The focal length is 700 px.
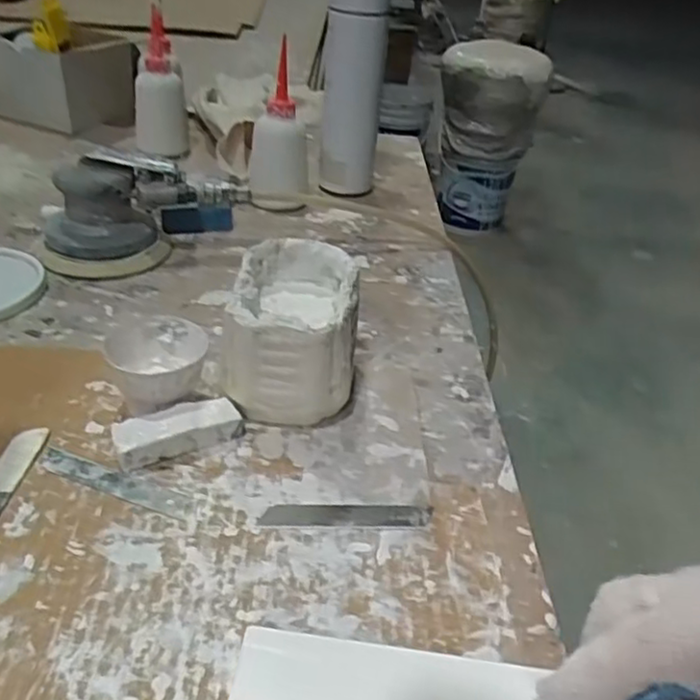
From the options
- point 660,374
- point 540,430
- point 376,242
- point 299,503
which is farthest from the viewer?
point 660,374

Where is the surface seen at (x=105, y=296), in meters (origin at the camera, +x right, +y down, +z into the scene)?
(-0.208, -0.045, 0.596)

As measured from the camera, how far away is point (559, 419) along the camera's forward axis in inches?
69.91

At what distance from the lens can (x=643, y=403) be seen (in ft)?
6.047

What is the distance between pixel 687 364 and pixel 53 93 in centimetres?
178.0

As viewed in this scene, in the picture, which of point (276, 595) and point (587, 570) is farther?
point (587, 570)

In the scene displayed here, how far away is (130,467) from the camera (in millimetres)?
419

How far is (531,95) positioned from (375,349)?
7.135 ft

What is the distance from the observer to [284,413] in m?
0.452

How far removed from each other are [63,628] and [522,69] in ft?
8.124

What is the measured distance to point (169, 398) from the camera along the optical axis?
0.441 meters

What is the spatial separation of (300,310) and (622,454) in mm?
1414

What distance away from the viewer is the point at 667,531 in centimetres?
149.9

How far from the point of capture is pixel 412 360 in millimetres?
550

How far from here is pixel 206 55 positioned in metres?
1.403

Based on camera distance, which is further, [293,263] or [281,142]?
[281,142]

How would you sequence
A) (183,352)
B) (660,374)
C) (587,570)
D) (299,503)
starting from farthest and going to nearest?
(660,374) → (587,570) → (183,352) → (299,503)

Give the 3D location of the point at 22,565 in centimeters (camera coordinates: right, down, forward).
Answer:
(-16.7, 11.0, 35.8)

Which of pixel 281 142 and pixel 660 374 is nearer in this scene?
pixel 281 142

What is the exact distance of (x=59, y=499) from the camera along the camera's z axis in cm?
39.7

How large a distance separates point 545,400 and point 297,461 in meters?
1.487

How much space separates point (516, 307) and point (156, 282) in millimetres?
1689

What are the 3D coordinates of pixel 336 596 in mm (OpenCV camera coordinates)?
(-7, 126, 359)
